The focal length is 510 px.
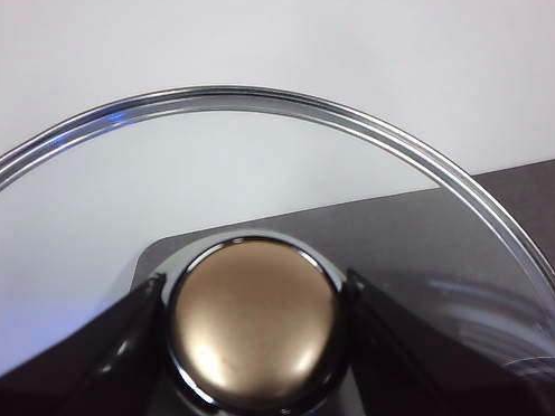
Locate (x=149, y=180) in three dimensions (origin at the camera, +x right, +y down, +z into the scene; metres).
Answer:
(-0.202, -0.043, 0.792)

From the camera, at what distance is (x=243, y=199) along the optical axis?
0.791 m

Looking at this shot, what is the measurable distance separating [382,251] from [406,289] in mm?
76

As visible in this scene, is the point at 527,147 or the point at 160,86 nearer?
the point at 160,86

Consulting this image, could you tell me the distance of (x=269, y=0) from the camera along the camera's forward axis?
2.279 ft

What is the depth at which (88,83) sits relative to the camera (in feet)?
2.479

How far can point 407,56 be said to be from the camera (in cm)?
75.6

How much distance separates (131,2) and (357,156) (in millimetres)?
375

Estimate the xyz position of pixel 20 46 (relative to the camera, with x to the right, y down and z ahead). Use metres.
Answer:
(-0.370, -0.234, 0.712)

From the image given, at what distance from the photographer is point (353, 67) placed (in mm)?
765

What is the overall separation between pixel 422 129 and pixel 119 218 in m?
0.517

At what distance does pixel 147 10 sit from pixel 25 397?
27.76 inches

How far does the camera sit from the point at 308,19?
0.714m

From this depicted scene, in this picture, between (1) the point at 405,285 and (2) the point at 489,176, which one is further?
(2) the point at 489,176

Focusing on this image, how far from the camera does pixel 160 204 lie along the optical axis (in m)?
0.811

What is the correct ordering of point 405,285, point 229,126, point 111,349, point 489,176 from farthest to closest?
1. point 489,176
2. point 229,126
3. point 405,285
4. point 111,349

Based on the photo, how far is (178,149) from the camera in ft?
2.459
